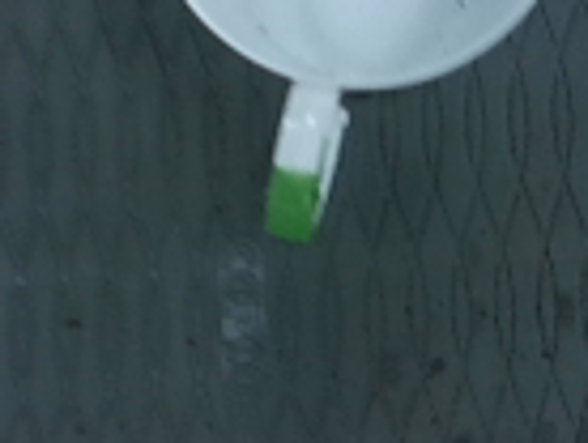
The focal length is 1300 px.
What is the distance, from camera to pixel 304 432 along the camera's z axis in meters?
0.300

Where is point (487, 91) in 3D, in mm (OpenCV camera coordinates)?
(44, -30, 296)

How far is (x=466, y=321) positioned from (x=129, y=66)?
9.7cm

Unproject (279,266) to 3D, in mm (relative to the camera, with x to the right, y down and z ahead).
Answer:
(-3, 10, 301)

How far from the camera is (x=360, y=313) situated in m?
0.299

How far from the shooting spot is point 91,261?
12.02 inches

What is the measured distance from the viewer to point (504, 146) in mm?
296

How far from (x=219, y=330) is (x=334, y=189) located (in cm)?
4.1

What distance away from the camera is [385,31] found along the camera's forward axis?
0.285m

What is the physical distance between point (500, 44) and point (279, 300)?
78mm

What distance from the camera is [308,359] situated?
30.0cm

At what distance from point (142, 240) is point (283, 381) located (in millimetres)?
46

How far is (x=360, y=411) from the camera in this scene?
29.8 cm

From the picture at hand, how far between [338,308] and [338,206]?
23mm

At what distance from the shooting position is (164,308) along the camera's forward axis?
0.996 feet

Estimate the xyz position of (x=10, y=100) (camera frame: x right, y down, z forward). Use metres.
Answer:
(-0.065, -0.028, 0.307)

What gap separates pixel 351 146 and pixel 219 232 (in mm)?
36

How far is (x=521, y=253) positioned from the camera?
0.295 m
